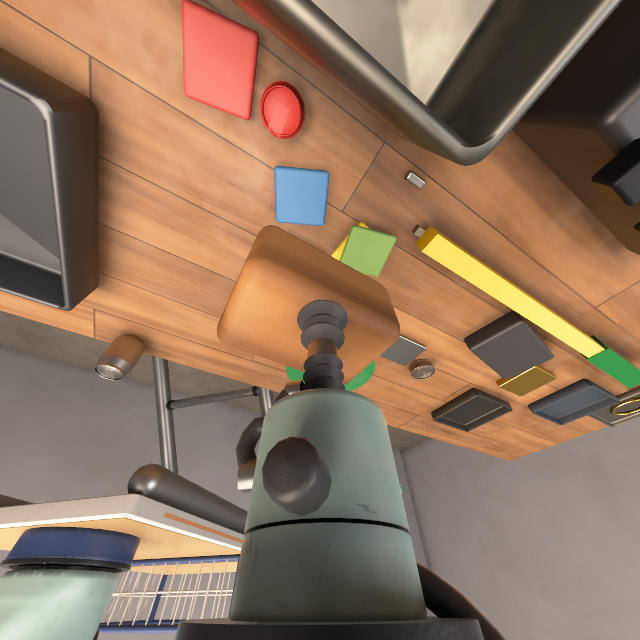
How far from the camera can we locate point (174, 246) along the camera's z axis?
0.33m

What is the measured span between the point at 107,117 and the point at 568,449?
2423mm

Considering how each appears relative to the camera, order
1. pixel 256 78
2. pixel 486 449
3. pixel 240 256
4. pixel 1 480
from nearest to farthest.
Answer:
pixel 256 78, pixel 240 256, pixel 486 449, pixel 1 480

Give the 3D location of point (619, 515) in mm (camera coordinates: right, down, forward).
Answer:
(1568, 1023, 1304)

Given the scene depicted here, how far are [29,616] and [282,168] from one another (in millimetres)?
645

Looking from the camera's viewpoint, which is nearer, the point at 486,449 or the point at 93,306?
the point at 93,306

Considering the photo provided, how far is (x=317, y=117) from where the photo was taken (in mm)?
243

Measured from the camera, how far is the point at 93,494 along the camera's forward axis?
1298 mm

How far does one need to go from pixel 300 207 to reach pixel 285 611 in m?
0.31

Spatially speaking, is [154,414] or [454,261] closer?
[454,261]

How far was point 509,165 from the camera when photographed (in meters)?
0.27

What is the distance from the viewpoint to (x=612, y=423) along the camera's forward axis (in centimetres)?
65.8

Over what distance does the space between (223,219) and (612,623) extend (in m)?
2.39

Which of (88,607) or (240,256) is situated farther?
(88,607)

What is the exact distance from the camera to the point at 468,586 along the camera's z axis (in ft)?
5.71

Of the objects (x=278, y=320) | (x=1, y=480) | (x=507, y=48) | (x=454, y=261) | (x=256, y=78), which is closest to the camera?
(x=278, y=320)

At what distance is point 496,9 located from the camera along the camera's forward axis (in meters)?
0.19

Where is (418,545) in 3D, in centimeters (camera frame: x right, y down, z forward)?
(79.1, 181.2, 200.2)

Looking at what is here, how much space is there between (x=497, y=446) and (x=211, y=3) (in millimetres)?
1061

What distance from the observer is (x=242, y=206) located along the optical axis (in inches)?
11.67

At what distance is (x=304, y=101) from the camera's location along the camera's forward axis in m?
0.23

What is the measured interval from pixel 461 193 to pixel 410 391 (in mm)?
412

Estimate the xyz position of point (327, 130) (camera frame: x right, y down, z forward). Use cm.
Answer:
(0.8, -19.0, 25.0)
